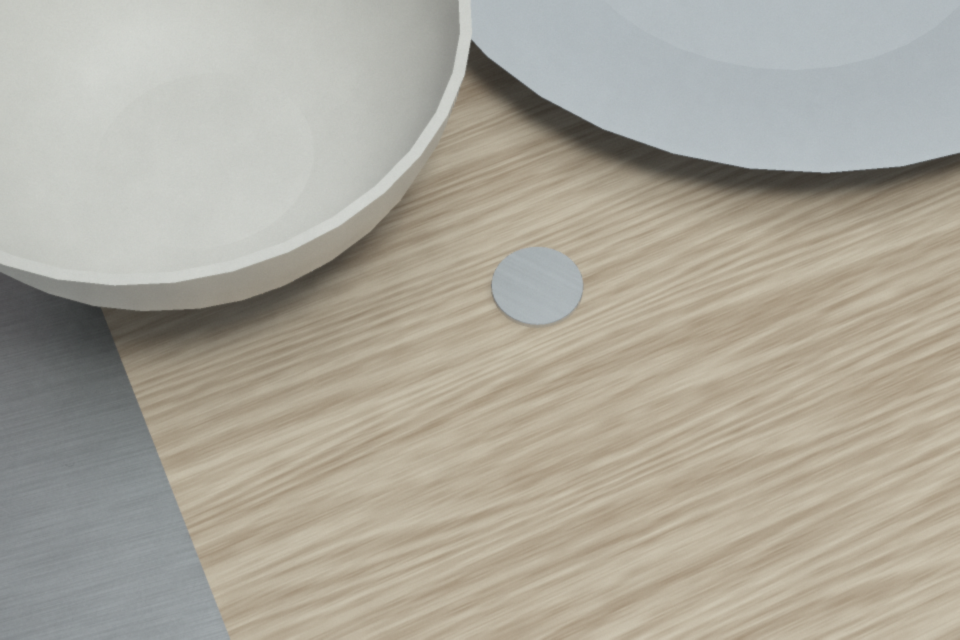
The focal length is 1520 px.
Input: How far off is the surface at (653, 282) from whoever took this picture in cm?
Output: 41.5
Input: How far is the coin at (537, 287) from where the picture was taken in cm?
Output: 41.3
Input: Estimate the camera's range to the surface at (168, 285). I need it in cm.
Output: 34.9
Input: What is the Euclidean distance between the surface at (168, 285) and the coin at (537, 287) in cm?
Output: 10.8
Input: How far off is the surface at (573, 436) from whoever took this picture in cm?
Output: 39.1
